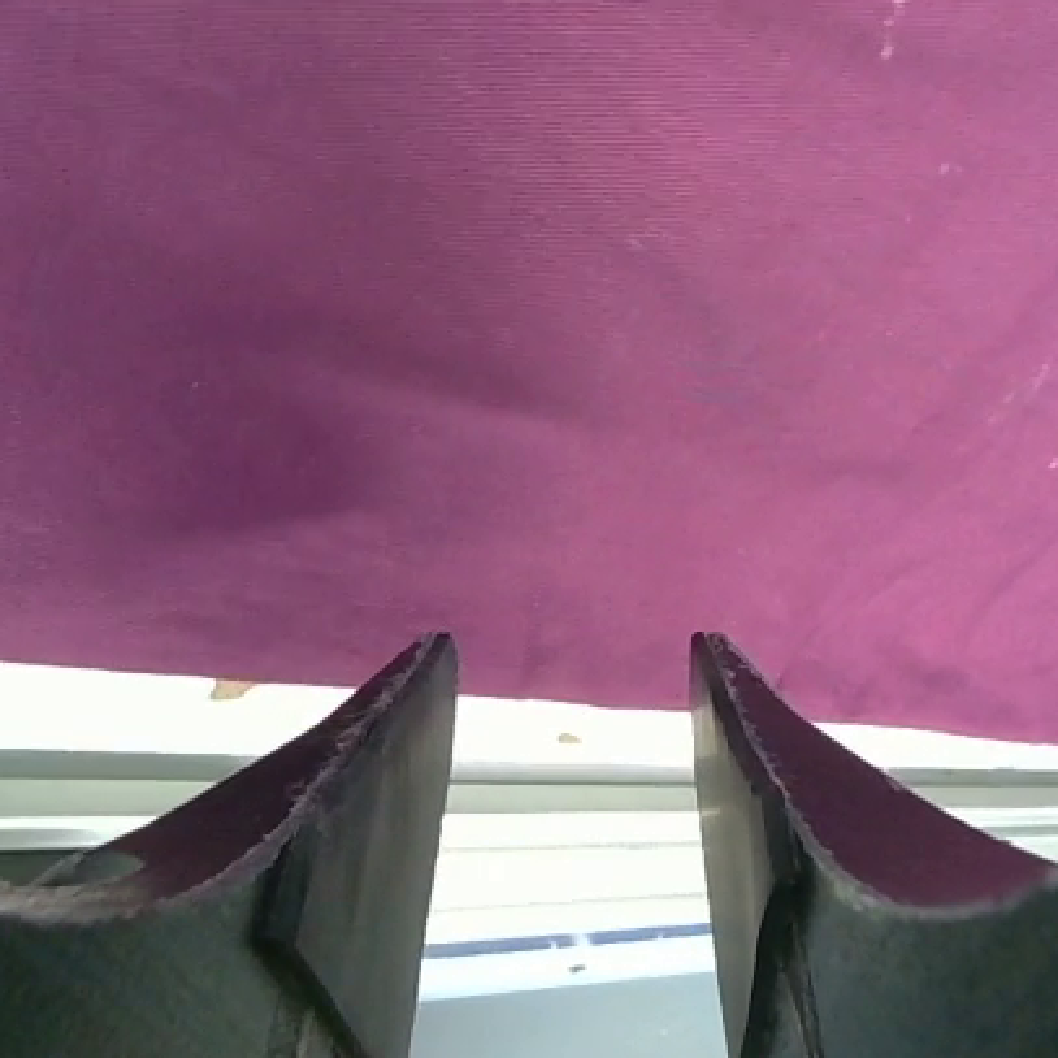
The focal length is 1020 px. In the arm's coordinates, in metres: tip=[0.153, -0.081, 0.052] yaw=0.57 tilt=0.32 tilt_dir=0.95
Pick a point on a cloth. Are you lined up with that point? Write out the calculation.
Cloth: at (614, 232)
Going straight down, the gripper lands at: (510, 456)
Offset right in the picture ≈ 0.019 m
Offset up in the picture ≈ 0.041 m
Picture right, in the arm's axes = (cos(yaw), sin(yaw)) = (cos(0.57), sin(0.57)) = (0.842, 0.540)
Picture up, in the arm's axes = (-sin(yaw), cos(yaw)) = (-0.540, 0.842)
Move = offset right × picture right + offset up × picture up = 0.019 × (0.842, 0.540) + 0.041 × (-0.540, 0.842) = (-0.006, 0.045) m
New position = tip + move = (0.153, -0.081) + (-0.006, 0.045) = (0.147, -0.036) m
Length of the move = √((-0.006)² + 0.045²) = 0.045 m
Lined up (within 0.02 m)? 0.045 ≥ 0.02, so no
